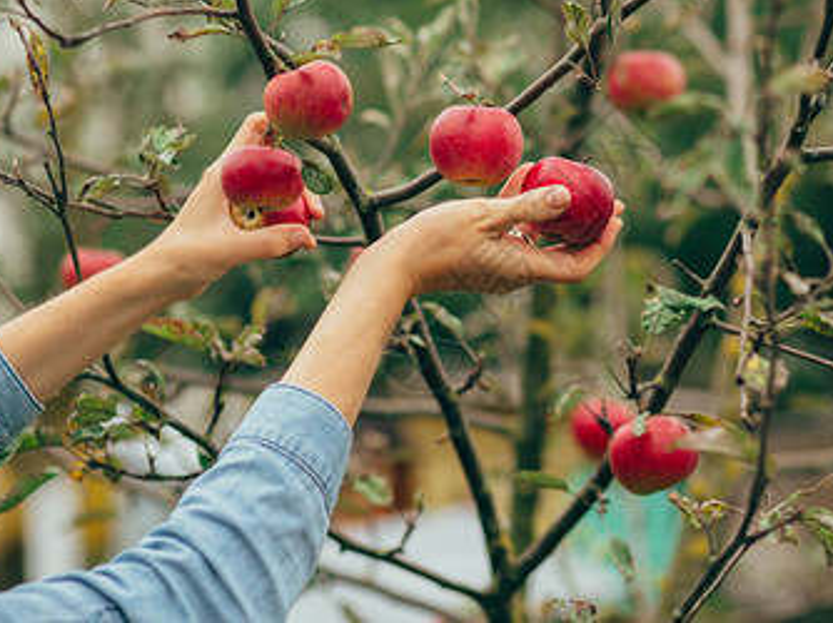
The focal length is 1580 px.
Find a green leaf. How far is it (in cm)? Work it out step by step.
Pixel: (672, 310)
Opposite edges: (642, 317), (722, 302)
Apparent span = √((722 - 642)² + (317 - 302)²) = 81 px
Physical span ≈ 5.5 cm
Distance from the camera = focal length × physical span / apparent span = 1580 × 5.5 / 81 = 107.3 cm
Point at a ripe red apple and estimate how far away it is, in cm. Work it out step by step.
Pixel: (475, 145)
Opposite edges: (430, 143), (522, 148)
Apparent span = √((522 - 430)² + (148 - 143)²) = 92 px
Physical span ≈ 6.6 cm
Distance from the camera = focal length × physical span / apparent span = 1580 × 6.6 / 92 = 113.3 cm
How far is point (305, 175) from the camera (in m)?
1.12
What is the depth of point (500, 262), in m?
1.04
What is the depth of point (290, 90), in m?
1.05
